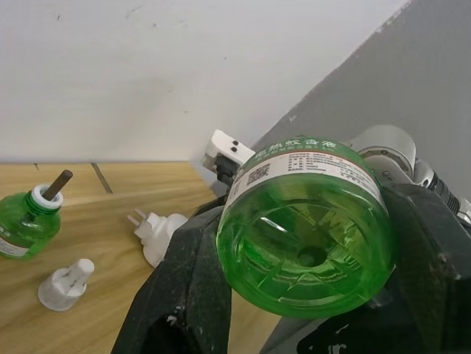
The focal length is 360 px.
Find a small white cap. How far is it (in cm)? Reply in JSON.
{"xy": [62, 288], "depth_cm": 24.4}
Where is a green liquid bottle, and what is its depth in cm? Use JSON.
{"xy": [23, 223], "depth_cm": 24.0}
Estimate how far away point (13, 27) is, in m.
0.217
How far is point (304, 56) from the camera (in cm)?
52.5
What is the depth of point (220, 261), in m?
0.090
